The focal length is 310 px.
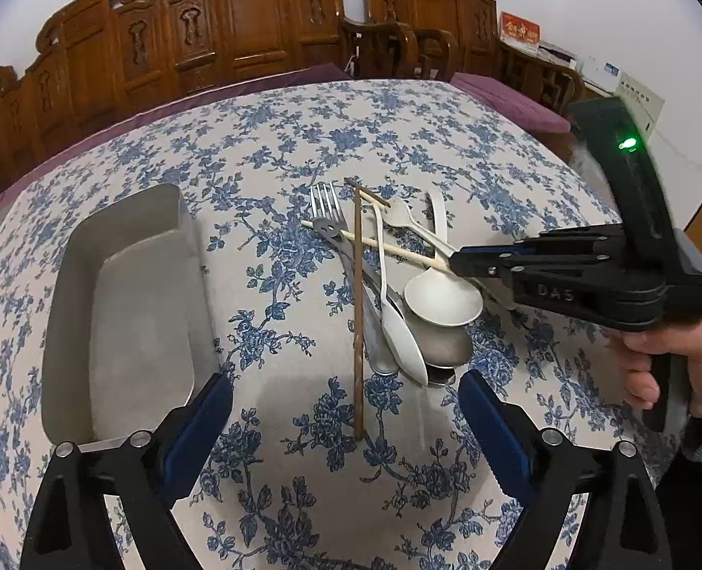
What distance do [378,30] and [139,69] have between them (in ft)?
2.939

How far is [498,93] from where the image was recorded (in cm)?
89.3

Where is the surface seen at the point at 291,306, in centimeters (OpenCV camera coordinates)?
(-4.2, 1.5, 21.5)

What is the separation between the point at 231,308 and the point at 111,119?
124.5cm

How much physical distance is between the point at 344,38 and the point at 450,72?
1.797 ft

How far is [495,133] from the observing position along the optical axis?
0.426 metres

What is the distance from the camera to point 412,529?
0.421ft

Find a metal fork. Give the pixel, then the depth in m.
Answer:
(325, 208), 0.280 m

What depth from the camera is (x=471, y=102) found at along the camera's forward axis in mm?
523

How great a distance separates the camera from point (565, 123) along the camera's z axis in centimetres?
82.8

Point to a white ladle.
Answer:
(443, 297)

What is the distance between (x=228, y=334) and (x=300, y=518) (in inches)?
5.15

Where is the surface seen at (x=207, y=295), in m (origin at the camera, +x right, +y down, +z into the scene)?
(-0.111, 0.008, 0.218)

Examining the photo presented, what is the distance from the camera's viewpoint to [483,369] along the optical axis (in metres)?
0.189

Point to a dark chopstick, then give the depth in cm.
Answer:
(357, 312), 21.1 cm

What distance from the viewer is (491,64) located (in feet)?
3.641

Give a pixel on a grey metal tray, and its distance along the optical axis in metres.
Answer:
(123, 302), 0.207 metres

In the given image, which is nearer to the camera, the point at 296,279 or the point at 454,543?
the point at 454,543

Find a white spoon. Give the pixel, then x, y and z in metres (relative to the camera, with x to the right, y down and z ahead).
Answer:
[403, 336], at (0.031, 0.030, 0.174)

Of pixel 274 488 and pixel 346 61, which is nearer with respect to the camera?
pixel 274 488

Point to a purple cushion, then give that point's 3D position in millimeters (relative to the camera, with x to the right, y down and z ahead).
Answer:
[510, 99], at (588, -687, 857)

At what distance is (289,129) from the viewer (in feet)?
1.270

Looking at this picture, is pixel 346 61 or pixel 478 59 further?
pixel 478 59
